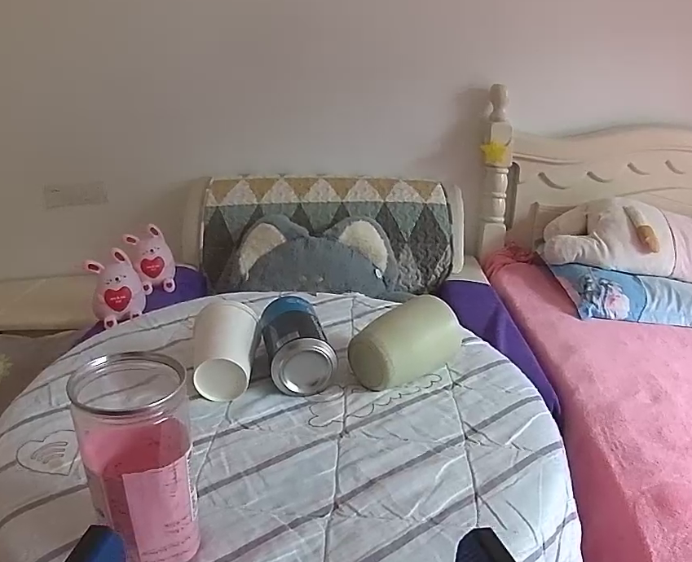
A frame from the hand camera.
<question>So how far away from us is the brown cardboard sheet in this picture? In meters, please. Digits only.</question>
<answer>not in the image</answer>
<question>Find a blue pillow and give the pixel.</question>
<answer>[657, 302]</answer>
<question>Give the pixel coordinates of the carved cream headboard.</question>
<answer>[673, 172]</answer>
